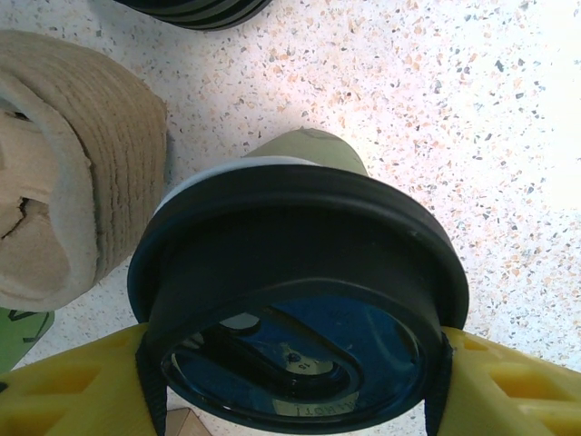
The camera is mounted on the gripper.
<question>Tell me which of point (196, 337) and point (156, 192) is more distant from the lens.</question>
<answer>Point (156, 192).</answer>
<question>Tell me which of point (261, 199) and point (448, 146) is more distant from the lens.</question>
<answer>Point (448, 146).</answer>
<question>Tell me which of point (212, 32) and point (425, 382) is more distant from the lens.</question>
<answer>Point (212, 32).</answer>
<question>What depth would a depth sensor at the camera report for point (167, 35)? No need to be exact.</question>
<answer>0.19 meters.</answer>
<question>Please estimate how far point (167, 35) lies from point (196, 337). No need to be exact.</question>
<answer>0.17 meters.</answer>
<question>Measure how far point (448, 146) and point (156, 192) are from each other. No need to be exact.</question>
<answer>0.15 meters.</answer>
